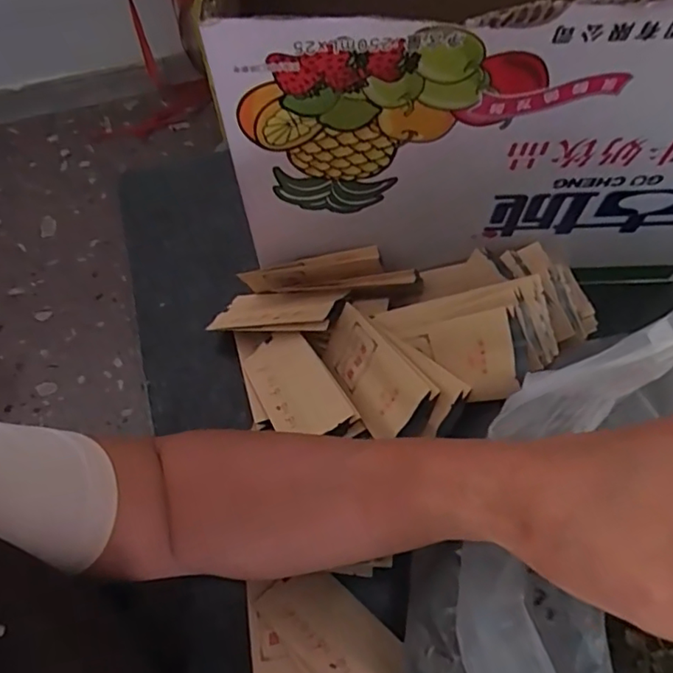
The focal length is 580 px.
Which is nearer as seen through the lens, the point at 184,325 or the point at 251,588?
the point at 251,588

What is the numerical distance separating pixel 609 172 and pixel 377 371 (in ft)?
0.627

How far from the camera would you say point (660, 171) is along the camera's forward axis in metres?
0.374

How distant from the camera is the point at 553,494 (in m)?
0.201

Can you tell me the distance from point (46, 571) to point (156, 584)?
0.124 meters

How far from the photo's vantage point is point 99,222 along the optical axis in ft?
4.964

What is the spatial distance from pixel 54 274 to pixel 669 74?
1427 millimetres

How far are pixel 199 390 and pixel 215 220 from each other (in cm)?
16.5

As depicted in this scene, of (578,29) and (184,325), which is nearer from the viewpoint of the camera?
(578,29)

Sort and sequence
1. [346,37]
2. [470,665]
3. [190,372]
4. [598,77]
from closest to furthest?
[470,665]
[346,37]
[598,77]
[190,372]

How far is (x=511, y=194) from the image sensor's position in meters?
0.390

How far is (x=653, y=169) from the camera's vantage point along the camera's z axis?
0.372 m

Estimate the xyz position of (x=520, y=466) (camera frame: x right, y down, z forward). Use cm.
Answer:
(6.9, 4.9, 21.8)

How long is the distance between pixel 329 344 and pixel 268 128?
16.6 centimetres

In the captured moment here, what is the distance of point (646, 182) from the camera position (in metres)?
0.383

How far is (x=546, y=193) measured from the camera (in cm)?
38.9

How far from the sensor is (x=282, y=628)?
1.216 ft

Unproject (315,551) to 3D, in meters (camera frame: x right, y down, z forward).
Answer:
(-0.011, 0.109, 0.290)

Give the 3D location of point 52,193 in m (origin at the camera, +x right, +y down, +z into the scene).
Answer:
(-0.779, -0.391, 1.579)

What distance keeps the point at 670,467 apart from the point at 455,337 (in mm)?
176

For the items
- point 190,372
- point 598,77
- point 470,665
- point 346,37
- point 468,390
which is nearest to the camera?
point 470,665

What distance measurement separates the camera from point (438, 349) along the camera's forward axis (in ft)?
1.204

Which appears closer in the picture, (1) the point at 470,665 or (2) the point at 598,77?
(1) the point at 470,665
